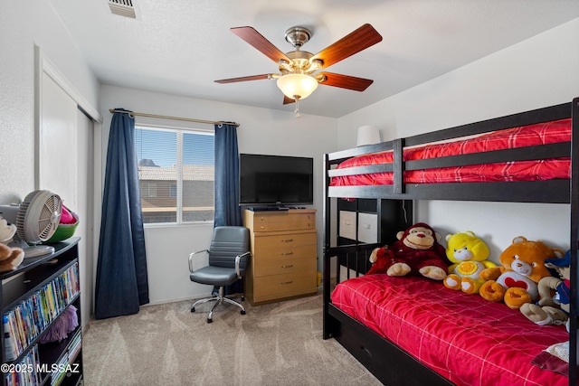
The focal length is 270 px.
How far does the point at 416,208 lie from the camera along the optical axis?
3094mm

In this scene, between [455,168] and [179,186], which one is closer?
[455,168]

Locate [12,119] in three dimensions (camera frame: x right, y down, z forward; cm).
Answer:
(-133, -35, 131)

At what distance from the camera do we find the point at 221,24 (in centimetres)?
194

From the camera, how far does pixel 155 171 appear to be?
3309 millimetres

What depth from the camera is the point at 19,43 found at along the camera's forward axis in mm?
1358

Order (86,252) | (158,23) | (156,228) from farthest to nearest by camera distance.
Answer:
1. (156,228)
2. (86,252)
3. (158,23)

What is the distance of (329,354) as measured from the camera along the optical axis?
227cm

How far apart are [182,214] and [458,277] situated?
3.03 metres

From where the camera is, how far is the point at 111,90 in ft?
10.0

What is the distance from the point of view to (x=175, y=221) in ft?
11.2

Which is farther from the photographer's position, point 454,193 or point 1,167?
point 454,193

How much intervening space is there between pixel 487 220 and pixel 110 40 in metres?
3.48

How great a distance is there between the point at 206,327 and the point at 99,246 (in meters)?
1.46

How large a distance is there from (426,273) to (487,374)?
1.19m

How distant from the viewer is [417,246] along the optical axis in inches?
103

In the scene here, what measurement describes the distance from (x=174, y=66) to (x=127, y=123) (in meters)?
0.96

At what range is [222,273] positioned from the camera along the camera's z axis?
9.84ft

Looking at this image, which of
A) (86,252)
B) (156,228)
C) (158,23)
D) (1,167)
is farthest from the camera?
(156,228)

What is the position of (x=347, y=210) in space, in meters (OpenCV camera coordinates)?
(0.80, 0.23, 3.72)

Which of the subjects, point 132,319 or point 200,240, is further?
point 200,240

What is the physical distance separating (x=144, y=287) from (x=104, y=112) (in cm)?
202

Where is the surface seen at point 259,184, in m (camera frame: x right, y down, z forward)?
(-0.40, -0.11, 3.57)
